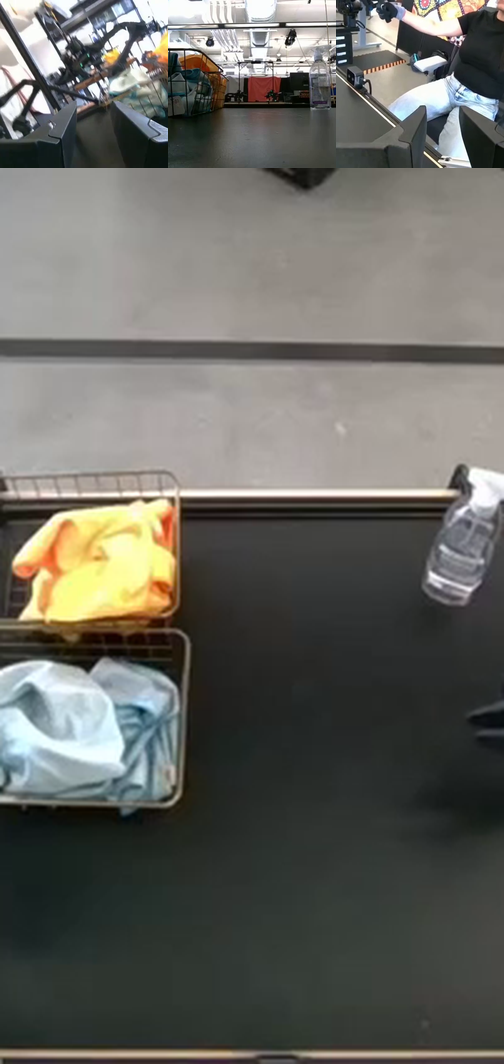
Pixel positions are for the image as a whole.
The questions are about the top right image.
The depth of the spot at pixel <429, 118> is 0.83 m.
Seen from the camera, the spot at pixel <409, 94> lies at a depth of 0.85 m.
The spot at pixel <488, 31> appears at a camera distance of 0.72 m.
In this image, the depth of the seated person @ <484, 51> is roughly 0.72 m.
